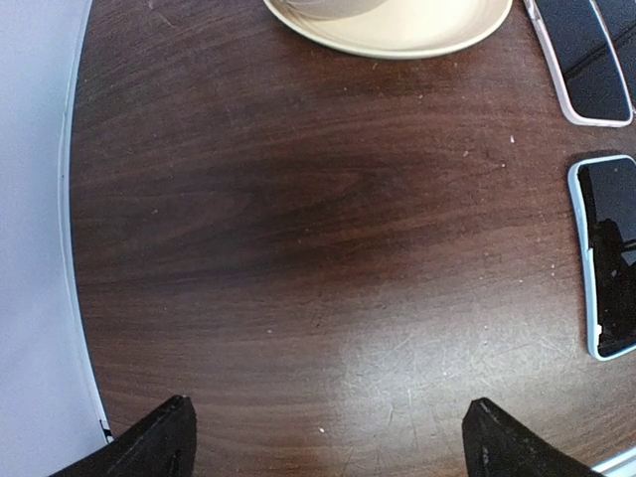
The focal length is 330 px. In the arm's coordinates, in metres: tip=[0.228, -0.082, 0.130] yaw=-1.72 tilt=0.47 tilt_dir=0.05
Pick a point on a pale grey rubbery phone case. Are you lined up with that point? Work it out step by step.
Pale grey rubbery phone case: at (594, 330)
Spot straight below the gripper: (349, 336)
Gap right in the image: about 0.183 m
Gap up in the image: about -0.003 m
Image right, in the arm's axes = (cos(yaw), sin(yaw)) = (cos(-1.72), sin(-1.72)) = (-0.149, -0.989)
Image up, in the arm's axes = (-sin(yaw), cos(yaw)) = (0.989, -0.149)
Move = gap right * image right + gap up * image up = 0.183 * (-0.149, -0.989) + (-0.003) * (0.989, -0.149) = (-0.030, -0.181) m
Goal = tip + move = (0.228, -0.082) + (-0.030, -0.181) = (0.198, -0.263) m
Distance to move = sqrt((-0.030)^2 + (-0.181)^2) = 0.183 m
Lined up (within 0.02 m)? 0.183 >= 0.02, so no
